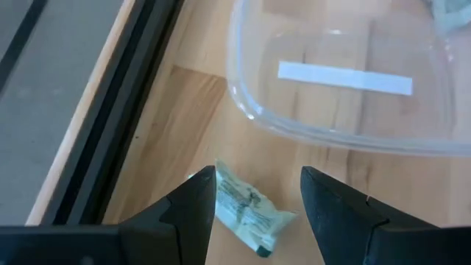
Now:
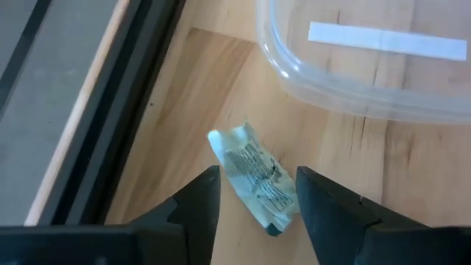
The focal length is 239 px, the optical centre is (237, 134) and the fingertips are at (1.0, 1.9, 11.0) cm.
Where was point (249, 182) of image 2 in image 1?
[231, 212]
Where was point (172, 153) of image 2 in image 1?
[157, 182]
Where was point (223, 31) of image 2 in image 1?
[202, 69]
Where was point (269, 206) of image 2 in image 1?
[255, 230]
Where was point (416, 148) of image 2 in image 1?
[374, 173]
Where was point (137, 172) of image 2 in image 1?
[124, 200]
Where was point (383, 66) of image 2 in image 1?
[343, 100]
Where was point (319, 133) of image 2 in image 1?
[289, 162]
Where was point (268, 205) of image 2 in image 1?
[254, 230]
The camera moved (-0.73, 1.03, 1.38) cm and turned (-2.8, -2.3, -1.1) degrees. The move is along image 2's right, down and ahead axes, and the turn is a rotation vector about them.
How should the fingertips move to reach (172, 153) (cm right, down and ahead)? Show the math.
Match in image 1: (157, 182)
Lens distortion: small
Without the rotation = (157, 182) rotated by (2.8, 2.3, 1.1) degrees = (167, 168)
Disparity in y = 168 - 153 = 15 px
Pixels from centre = 168 - 134 = 34 px
Depth = (focal length · move down - pixels from centre · move ahead) / disparity = (239 · 1.03 - 34 · 1.38) / 15 = (246.17 - 46.92) / 15 = 199.25 / 15 = 13.3 cm
Right of the camera = (x - centre x) · depth / focal length = (172 - 237) · 13.3 / 239 = -3.6 cm
Down from the camera = (y - centre y) · depth / focal length = (153 - 134) · 13.3 / 239 = 1.1 cm
Offset = (right, down, depth) - fingertips = (-3.6, 1.1, 13.3) - (1.0, 1.9, 11.0) = (-4.6, -0.8, 2.3) cm
Between the fingers? no
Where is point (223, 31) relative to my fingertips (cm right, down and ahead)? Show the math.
Match in image 1: (202, 69)
Lens distortion: small
Without the rotation = (202, 69) rotated by (2.8, 2.3, 1.1) degrees = (213, 56)
Disparity in y = 56 - 31 = 25 px
Pixels from centre = 56 - 134 = -78 px
Depth = (focal length · move down - pixels from centre · move ahead) / disparity = (239 · 1.03 - (-78) · 1.38) / 25 = (246.17 - (-107.64)) / 25 = 353.81 / 25 = 14.2 cm
Right of the camera = (x - centre x) · depth / focal length = (223 - 237) · 14.2 / 239 = -0.8 cm
Down from the camera = (y - centre y) · depth / focal length = (31 - 134) · 14.2 / 239 = -6.1 cm
Offset = (right, down, depth) - fingertips = (-0.8, -6.1, 14.2) - (1.0, 1.9, 11.0) = (-1.8, -8.0, 3.2) cm
Between the fingers? no
